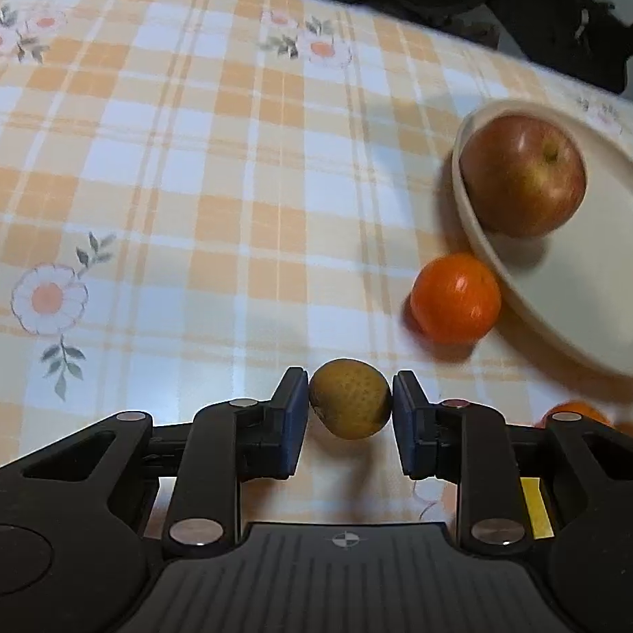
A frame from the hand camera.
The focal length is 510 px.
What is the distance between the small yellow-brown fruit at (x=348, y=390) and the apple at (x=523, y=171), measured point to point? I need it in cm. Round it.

13 centimetres

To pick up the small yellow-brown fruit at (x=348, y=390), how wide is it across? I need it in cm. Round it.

2 centimetres

